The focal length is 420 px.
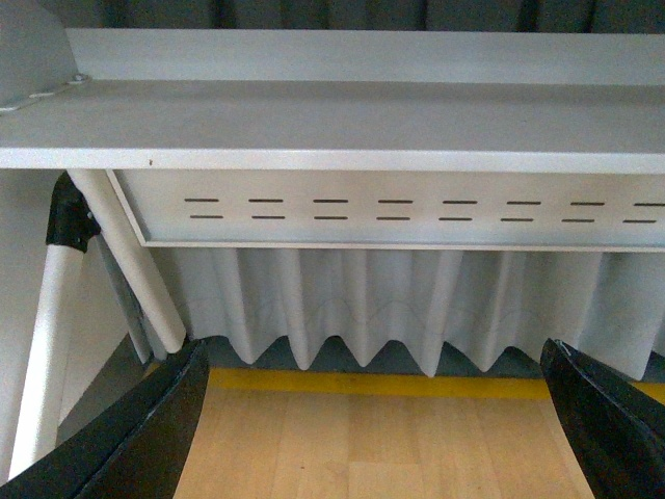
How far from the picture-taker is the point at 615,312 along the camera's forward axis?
700mm

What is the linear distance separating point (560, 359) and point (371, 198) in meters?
0.474

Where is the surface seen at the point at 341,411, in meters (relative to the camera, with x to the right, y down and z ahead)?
(0.017, 0.291, 0.775)

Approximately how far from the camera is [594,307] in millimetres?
720

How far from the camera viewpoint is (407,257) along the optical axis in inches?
28.65

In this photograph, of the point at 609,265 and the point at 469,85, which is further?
the point at 609,265

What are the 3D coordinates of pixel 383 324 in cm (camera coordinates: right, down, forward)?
(10.0, 13.3, 80.0)

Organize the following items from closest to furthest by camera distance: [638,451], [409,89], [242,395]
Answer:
[638,451], [409,89], [242,395]

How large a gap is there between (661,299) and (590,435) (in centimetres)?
75.9

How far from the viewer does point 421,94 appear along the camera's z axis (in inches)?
20.78

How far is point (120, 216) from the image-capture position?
0.556 meters

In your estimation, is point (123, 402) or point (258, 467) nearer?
point (123, 402)

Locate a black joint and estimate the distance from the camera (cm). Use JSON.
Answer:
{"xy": [74, 212], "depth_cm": 51.6}

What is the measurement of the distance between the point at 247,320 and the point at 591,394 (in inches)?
27.73

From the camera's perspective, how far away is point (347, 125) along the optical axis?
424 millimetres

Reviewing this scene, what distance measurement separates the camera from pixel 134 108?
0.469 meters

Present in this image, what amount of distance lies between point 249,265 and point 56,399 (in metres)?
0.346

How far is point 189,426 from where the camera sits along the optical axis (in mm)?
89
